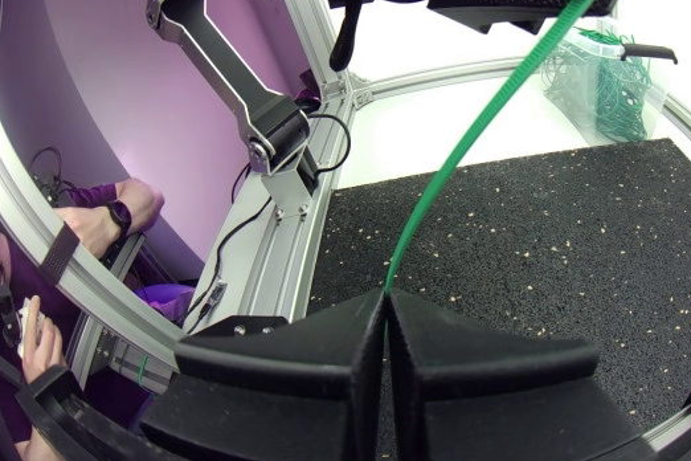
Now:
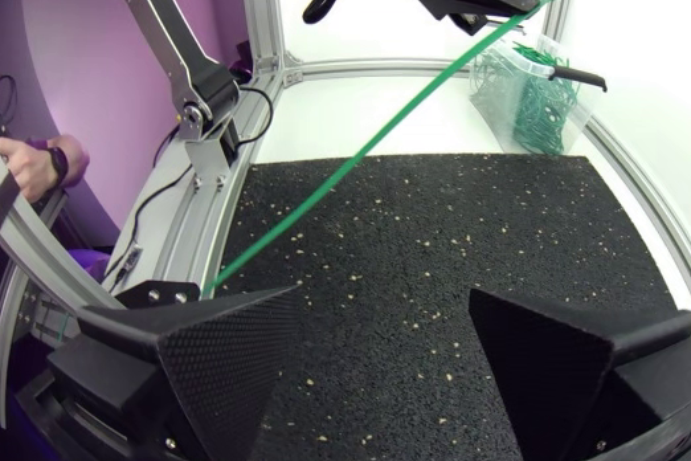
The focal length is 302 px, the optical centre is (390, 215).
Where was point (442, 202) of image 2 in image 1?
[537, 207]
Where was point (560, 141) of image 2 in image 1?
[642, 125]
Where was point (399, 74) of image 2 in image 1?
[470, 80]
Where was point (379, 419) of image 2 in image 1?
hidden
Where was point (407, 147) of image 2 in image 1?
[491, 154]
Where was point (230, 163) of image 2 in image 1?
[312, 191]
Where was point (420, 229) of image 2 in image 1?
[518, 240]
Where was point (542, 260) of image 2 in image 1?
[643, 258]
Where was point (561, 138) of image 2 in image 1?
[643, 122]
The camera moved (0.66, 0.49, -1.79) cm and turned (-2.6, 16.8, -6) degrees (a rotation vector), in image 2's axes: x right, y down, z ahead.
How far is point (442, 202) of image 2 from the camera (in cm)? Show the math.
Same point in image 1: (537, 207)
Lens distortion: too large to triangulate
Depth by eye ~ 38.2 cm
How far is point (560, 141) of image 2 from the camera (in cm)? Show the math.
Same point in image 1: (642, 125)
Lens distortion: too large to triangulate
Depth by eye ~ 45.2 cm
